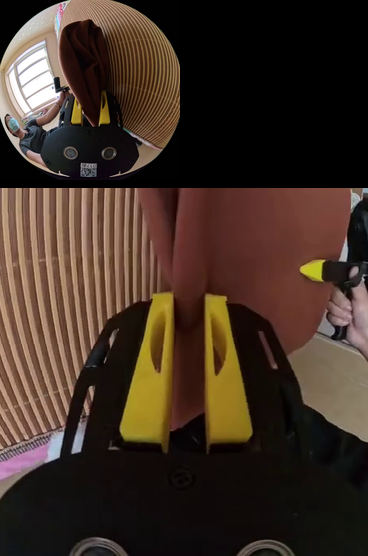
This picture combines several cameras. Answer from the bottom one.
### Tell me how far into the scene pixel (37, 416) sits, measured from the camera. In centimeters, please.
Around 16.9 cm

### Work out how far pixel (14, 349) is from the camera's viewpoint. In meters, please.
Around 0.131 m

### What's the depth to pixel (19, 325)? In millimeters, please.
Around 125 mm

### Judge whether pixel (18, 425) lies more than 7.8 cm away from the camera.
Yes

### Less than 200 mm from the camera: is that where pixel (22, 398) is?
Yes

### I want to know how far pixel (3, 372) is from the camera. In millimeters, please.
Around 133 mm

